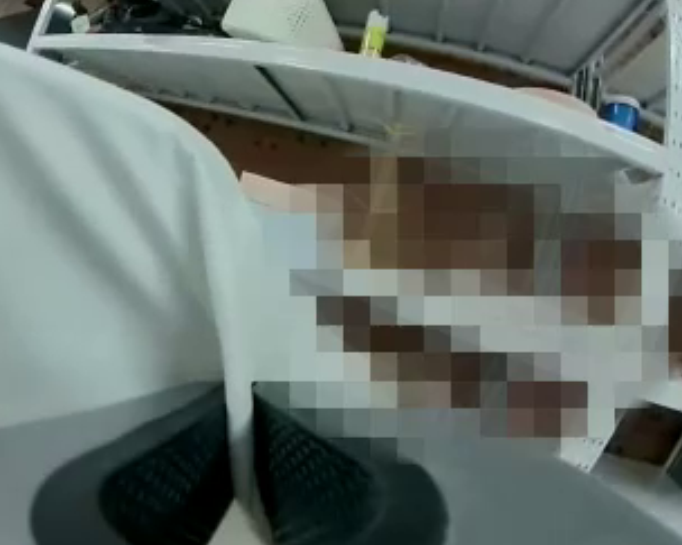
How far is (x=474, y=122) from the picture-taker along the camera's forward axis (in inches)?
27.55

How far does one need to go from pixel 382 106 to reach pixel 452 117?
180mm

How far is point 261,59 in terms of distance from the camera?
64.4cm

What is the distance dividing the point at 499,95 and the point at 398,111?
27.3 cm

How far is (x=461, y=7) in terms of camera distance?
34.50 inches

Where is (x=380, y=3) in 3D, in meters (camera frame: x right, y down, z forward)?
(0.179, -0.879, 0.940)

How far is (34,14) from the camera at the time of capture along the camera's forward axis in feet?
3.059

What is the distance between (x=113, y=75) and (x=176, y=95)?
0.990 ft

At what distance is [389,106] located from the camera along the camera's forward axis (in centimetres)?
78.3

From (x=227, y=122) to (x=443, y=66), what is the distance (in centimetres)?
92.1

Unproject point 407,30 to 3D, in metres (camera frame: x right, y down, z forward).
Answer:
(0.291, -0.878, 1.092)

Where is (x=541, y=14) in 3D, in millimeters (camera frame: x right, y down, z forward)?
(630, -701, 789)

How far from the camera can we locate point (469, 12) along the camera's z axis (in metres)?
0.887

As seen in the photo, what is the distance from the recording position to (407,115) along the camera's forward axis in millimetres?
811

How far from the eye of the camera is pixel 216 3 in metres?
1.084

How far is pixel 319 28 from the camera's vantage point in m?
0.688

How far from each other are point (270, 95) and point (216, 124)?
0.507 meters
